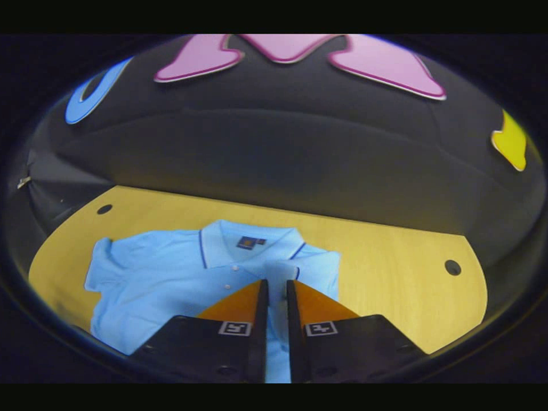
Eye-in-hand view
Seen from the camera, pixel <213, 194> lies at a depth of 385 millimetres.
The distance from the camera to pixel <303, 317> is 79 millimetres.
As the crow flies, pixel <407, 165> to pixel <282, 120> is 208 millimetres.
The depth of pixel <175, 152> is 289 millimetres.
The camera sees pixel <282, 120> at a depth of 209 millimetres.
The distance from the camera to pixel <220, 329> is 58 millimetres.
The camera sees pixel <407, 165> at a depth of 201 millimetres.
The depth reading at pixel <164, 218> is 332 millimetres.
